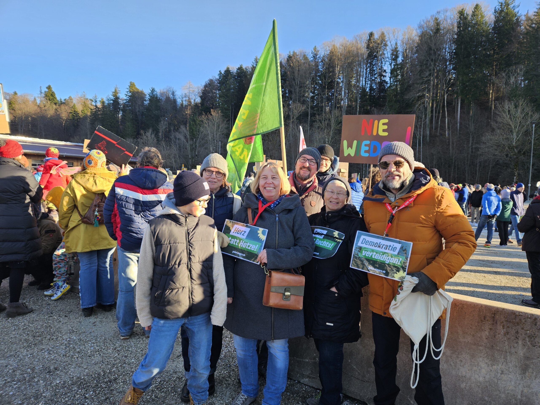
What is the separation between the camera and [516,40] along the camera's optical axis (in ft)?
117

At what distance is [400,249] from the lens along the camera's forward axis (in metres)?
2.02

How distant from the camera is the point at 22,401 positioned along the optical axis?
253 centimetres

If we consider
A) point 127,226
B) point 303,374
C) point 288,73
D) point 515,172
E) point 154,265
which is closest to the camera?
point 154,265

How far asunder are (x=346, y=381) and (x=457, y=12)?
53.9 m

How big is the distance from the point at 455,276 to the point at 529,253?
2.23 meters

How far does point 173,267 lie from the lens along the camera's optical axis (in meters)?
2.18

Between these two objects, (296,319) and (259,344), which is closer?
(296,319)

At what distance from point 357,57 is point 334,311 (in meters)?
51.2

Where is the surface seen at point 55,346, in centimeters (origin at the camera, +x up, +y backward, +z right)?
(-165, -338, -245)

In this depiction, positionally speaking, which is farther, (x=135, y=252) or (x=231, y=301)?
(x=135, y=252)

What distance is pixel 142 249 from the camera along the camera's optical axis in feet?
7.18

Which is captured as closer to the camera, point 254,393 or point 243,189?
point 254,393

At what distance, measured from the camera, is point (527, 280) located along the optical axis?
6.27 metres

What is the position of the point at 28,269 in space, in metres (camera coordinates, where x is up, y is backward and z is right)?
(-1.11, -4.91, -4.02)

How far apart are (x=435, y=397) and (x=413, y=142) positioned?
156 ft

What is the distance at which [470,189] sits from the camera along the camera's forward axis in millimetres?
17641

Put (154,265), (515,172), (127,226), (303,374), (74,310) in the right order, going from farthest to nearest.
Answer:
(515,172), (74,310), (127,226), (303,374), (154,265)

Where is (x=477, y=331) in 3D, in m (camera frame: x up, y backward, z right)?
(-0.93, -2.14, 1.50)

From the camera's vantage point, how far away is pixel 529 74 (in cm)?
3061

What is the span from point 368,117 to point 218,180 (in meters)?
2.67

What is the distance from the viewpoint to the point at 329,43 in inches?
1880

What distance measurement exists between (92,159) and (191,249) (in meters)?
2.79
